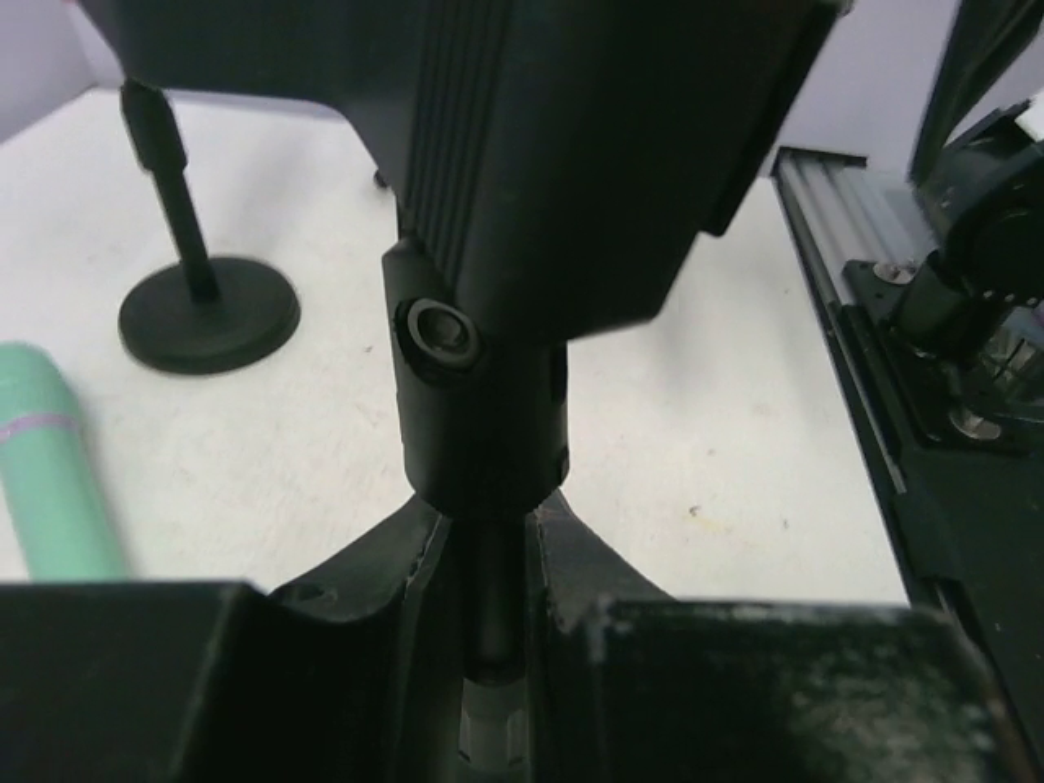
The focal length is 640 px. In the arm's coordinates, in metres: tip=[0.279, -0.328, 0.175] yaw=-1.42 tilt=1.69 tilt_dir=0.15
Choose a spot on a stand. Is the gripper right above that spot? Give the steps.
Stand: pixel (204, 317)
Spot straight below the gripper: (481, 724)
Gap right in the image ≈ -0.186 m
Gap up in the image ≈ 0.226 m
Image right, in the arm's axes = (cos(yaw), sin(yaw)) = (cos(-1.42), sin(-1.42)) = (0.150, -0.989)
Image up, in the arm's axes = (-sin(yaw), cos(yaw)) = (0.989, 0.150)
Move = gap right · image right + gap up · image up = -0.186 · (0.150, -0.989) + 0.226 · (0.989, 0.150) = (0.196, 0.218) m
New position = tip + move = (0.279, -0.328) + (0.196, 0.218) = (0.475, -0.110) m
Length of the move = √(0.196² + 0.218²) = 0.293 m
Lined up (within 0.02 m)? 0.293 ≥ 0.02, so no
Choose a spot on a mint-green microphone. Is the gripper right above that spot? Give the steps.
Mint-green microphone: pixel (70, 545)
Spot straight below the gripper: (481, 724)
Gap right in the image ≈ -0.178 m
Gap up in the image ≈ 0.053 m
Image right, in the arm's axes = (cos(yaw), sin(yaw)) = (cos(-1.42), sin(-1.42)) = (0.150, -0.989)
Image up, in the arm's axes = (-sin(yaw), cos(yaw)) = (0.989, 0.150)
Move = gap right · image right + gap up · image up = -0.178 · (0.150, -0.989) + 0.053 · (0.989, 0.150) = (0.026, 0.184) m
New position = tip + move = (0.279, -0.328) + (0.026, 0.184) = (0.305, -0.144) m
Length of the move = √(0.026² + 0.184²) = 0.186 m
Lined up (within 0.02 m)? 0.186 ≥ 0.02, so no
